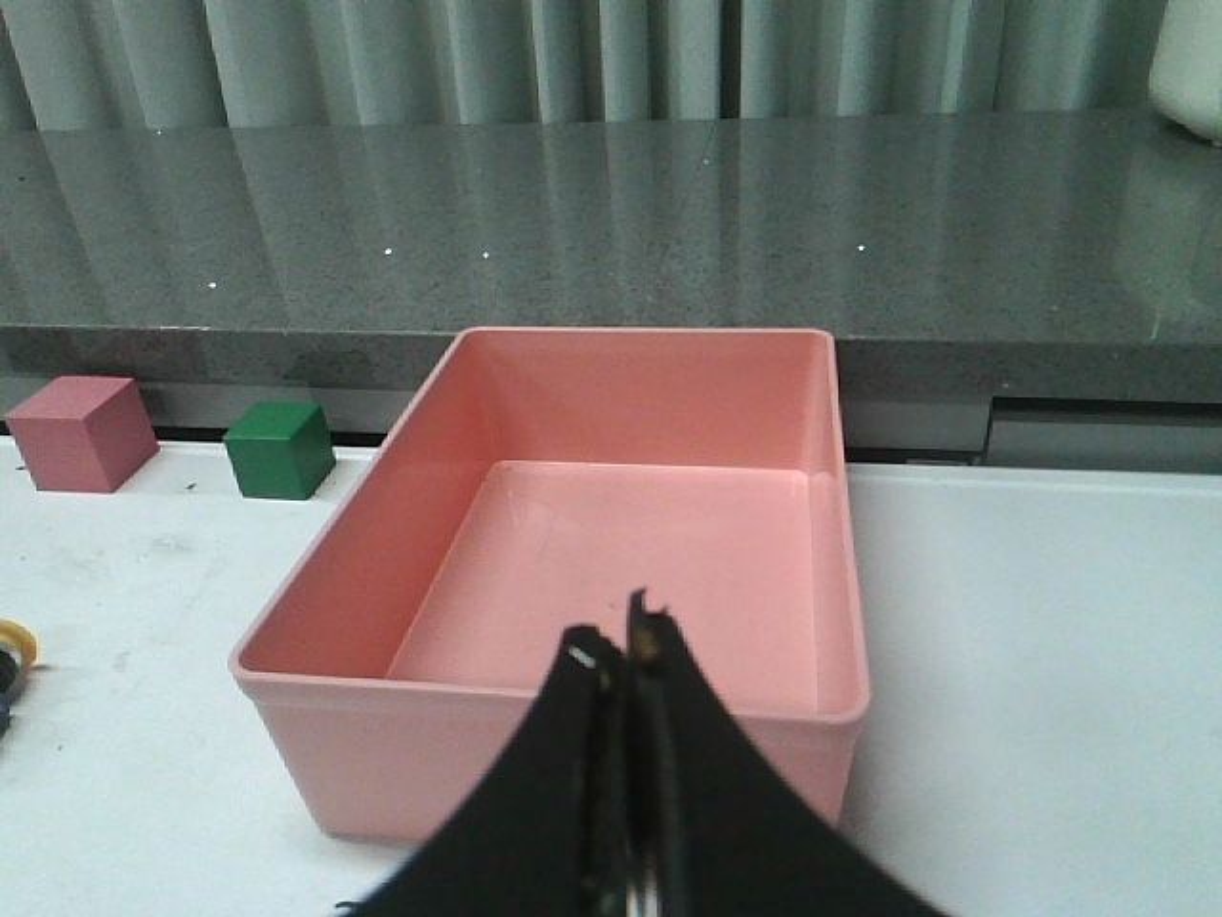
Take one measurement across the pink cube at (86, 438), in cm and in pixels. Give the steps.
Actual size ≈ 9.2 cm
Edges: (59, 379), (112, 492)
Size in pixels = √((112 − 59)² + (492 − 379)²) = 125 px
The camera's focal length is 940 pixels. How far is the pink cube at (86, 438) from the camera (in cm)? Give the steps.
Depth = focal length × actual size / size in pixels = 940 × 9.2 / 125 = 69.2 cm
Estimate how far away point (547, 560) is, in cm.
56.1
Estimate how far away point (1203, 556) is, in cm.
53.7
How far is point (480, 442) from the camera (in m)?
0.632
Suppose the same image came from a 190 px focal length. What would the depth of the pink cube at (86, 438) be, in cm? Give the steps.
Depth = focal length × actual size / size in pixels = 190 × 9.2 / 125 = 14.0 cm
